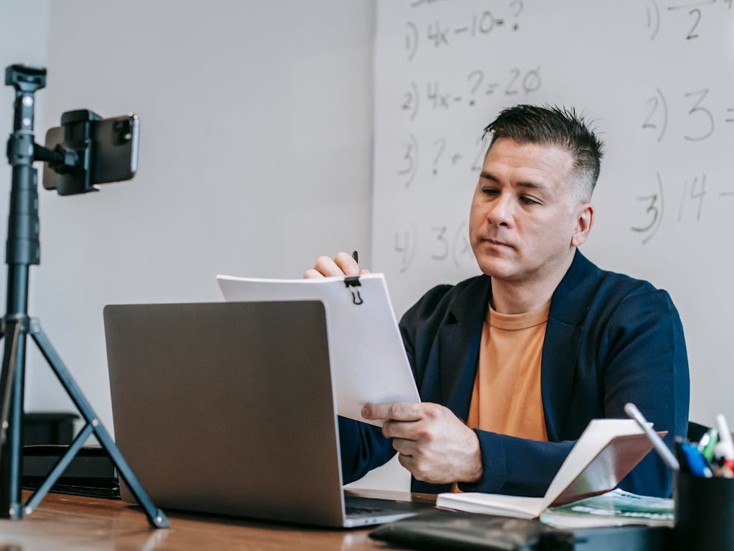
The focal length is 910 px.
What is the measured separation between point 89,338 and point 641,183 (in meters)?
1.94

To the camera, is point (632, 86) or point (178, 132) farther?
point (178, 132)

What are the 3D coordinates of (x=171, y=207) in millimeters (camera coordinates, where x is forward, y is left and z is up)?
(2936, 635, 222)

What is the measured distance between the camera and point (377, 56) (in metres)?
2.50

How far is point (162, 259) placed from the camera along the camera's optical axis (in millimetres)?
2946

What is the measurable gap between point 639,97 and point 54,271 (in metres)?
2.13

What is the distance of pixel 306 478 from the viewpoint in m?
0.91

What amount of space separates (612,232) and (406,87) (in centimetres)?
70

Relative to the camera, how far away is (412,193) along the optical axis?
2.40m

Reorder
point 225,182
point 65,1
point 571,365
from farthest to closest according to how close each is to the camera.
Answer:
1. point 65,1
2. point 225,182
3. point 571,365

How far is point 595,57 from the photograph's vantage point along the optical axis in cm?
216

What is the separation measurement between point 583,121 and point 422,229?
0.50 m

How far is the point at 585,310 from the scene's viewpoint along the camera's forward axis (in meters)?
1.56

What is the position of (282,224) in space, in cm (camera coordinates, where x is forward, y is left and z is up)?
(267, 25, 15)

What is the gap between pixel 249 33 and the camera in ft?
9.19

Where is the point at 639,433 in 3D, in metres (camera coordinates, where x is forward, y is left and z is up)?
(0.93, -0.27, -0.16)

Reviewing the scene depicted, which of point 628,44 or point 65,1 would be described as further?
point 65,1

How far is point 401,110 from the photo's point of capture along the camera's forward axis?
2.45m

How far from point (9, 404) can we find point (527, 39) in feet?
5.78

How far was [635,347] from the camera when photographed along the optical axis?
4.70 feet

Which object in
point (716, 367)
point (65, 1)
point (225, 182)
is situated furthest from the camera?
point (65, 1)

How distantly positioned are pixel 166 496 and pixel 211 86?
205cm

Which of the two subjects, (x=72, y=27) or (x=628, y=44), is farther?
(x=72, y=27)
